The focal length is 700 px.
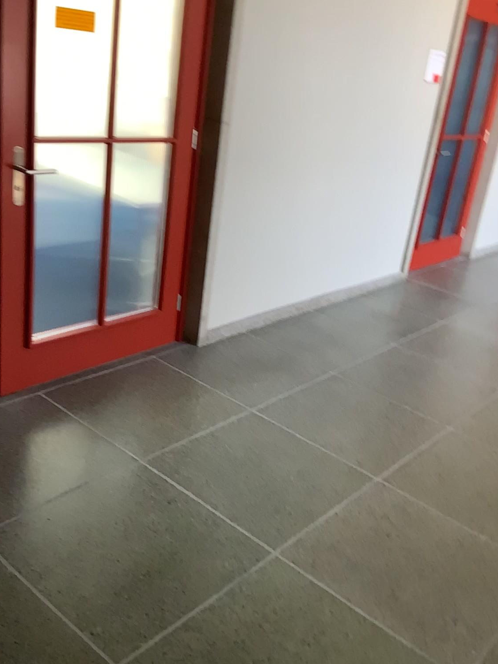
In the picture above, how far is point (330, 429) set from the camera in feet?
10.5

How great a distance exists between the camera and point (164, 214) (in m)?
3.52

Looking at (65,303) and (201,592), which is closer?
(201,592)

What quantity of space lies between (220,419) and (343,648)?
129cm

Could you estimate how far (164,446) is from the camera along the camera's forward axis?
115 inches

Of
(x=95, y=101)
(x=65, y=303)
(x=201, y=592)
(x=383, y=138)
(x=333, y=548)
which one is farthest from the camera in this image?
(x=383, y=138)

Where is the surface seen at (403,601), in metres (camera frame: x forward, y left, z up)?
(2.26, -0.49, -0.85)

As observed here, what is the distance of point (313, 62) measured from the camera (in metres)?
3.88

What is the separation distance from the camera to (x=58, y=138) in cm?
282

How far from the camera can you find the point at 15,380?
309 centimetres

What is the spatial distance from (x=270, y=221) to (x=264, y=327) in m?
0.65

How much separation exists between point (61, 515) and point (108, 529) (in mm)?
169

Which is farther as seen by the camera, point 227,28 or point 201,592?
point 227,28

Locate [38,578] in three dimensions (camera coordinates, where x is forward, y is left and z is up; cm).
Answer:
(214, 63, -73)

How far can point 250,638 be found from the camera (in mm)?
2049

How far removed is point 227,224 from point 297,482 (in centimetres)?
158

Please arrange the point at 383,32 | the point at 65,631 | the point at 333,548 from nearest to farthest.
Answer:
the point at 65,631 < the point at 333,548 < the point at 383,32

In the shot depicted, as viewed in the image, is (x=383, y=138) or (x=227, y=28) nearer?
(x=227, y=28)

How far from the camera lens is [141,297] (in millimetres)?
3548

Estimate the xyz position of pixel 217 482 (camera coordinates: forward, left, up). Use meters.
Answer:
(2.72, 0.12, -0.58)

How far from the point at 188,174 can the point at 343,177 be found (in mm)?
1360

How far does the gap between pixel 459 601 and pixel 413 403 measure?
1.39 metres

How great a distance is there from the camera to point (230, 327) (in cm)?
410
